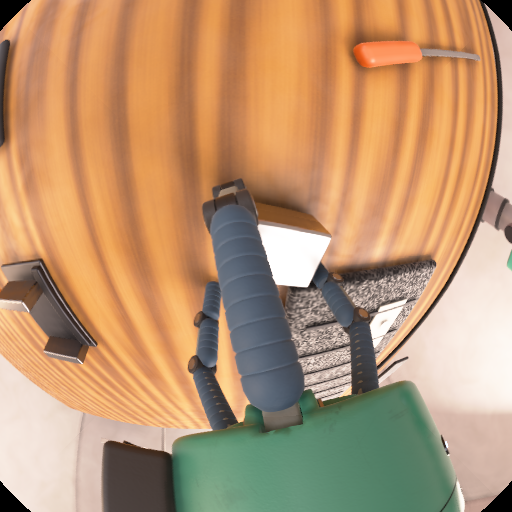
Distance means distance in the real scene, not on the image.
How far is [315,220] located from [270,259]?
51mm

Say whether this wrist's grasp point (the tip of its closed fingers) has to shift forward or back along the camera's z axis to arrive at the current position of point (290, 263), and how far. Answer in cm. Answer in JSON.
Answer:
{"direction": "back", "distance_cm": 3.0}

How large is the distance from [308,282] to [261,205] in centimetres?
7.1

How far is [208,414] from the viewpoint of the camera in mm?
91

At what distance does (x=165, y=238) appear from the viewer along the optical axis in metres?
0.16

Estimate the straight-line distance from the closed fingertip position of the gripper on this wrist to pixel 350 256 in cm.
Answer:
10.9

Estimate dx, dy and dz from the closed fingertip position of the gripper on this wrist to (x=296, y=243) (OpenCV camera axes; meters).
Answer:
(0.030, -0.006, -0.039)

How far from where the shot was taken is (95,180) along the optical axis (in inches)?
4.79

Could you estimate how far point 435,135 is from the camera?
0.444 ft

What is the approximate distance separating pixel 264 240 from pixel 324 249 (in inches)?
1.82

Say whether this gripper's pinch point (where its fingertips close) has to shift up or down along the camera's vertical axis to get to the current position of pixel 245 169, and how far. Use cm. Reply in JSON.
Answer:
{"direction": "up", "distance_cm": 6.1}

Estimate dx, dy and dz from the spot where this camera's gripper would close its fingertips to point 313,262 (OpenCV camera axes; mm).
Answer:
(46, 7, -27)

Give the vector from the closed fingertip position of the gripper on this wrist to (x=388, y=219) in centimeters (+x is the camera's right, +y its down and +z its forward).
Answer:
(14.5, -3.7, 1.1)

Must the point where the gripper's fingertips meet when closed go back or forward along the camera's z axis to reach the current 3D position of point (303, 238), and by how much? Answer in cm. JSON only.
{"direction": "back", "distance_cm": 4.0}

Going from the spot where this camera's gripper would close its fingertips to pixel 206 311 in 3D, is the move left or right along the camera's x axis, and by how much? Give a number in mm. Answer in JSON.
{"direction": "left", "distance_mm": 38}

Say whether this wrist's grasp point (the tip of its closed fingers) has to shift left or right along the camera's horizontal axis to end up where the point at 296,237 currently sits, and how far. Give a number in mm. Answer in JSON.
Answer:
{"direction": "right", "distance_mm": 30}

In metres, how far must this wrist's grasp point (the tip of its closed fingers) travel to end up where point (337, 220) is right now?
0.08

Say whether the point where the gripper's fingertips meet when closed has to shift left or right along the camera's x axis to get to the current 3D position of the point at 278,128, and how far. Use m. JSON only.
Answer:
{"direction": "right", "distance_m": 0.019}

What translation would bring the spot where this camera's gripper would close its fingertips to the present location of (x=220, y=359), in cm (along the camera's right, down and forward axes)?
(-5.1, 15.8, 10.4)

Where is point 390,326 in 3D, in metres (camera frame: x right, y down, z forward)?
(0.226, 0.118, 0.279)
